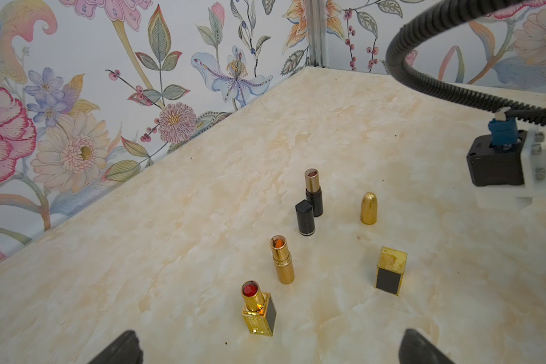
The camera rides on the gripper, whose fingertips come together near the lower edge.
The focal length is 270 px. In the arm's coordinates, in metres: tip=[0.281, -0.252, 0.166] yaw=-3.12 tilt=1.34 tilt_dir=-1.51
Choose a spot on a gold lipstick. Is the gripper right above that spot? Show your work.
Gold lipstick: pixel (281, 253)
Spot straight below the gripper: below the image
Error right in the image ≈ -0.010 m
Error up in the image ≈ 0.127 m
Image right, in the arm's axes = (cos(yaw), sin(yaw)) = (cos(-3.12), sin(-3.12)) = (-1.000, -0.022)
Image up, in the arm's axes = (-sin(yaw), cos(yaw)) = (0.022, -1.000)
Move = error right * image right + error up * image up = -0.010 * (-1.000, -0.022) + 0.127 * (0.022, -1.000) = (0.013, -0.127) m
Goal = tip + move = (0.281, -0.252) + (0.013, -0.127) = (0.294, -0.379) m
Distance to move = sqrt(0.013^2 + (-0.127)^2) = 0.128 m
Lined up (within 0.02 m)? 0.128 >= 0.02, so no
